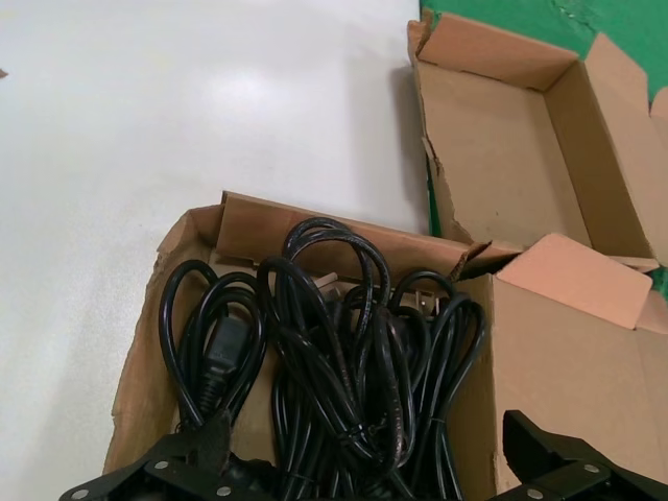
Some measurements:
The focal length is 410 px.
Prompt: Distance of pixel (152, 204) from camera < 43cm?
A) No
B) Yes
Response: B) Yes

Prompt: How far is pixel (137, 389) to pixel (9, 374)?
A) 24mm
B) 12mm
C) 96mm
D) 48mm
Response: C) 96mm

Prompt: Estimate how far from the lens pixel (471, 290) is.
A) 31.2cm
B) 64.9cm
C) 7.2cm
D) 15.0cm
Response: A) 31.2cm

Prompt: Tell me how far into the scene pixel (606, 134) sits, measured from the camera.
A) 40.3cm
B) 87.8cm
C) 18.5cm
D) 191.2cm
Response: A) 40.3cm

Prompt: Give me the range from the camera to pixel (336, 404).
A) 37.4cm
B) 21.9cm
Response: B) 21.9cm

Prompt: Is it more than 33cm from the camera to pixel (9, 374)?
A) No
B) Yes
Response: A) No

